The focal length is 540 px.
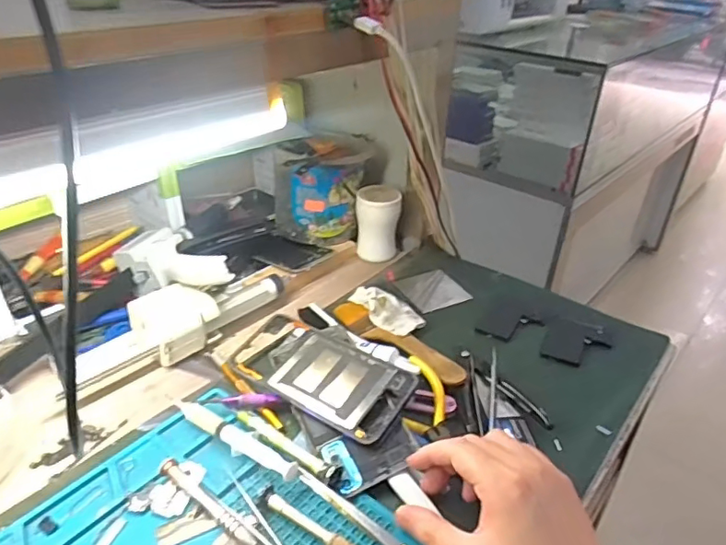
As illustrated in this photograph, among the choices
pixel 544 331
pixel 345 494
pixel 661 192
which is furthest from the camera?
pixel 661 192

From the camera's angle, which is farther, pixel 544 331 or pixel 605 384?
pixel 544 331

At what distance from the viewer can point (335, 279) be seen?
2.123 feet

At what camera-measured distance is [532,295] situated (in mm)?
603

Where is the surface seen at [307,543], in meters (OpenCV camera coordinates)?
(-0.037, 0.180, 0.356)

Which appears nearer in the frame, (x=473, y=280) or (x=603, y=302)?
(x=473, y=280)

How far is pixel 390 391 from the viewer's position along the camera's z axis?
441 mm

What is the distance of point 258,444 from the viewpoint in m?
0.41

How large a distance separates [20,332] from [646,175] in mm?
1935

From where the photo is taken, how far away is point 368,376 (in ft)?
1.47

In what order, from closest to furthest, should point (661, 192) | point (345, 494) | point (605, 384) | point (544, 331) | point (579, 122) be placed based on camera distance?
point (345, 494) < point (605, 384) < point (544, 331) < point (579, 122) < point (661, 192)

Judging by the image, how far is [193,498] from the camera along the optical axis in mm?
378

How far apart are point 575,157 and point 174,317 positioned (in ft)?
3.05

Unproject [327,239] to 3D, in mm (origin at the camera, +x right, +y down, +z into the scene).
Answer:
(-44, -41, 666)

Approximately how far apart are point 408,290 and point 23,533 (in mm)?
411

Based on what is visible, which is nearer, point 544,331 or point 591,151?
point 544,331

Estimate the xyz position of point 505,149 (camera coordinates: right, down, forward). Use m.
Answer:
(0.329, -0.284, 1.238)

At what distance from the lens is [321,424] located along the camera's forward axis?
0.43 m

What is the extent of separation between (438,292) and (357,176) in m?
0.17

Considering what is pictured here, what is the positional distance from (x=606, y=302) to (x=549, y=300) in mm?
1683

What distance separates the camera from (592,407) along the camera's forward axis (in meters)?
0.47

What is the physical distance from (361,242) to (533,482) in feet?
1.28

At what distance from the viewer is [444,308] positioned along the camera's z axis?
58.4cm
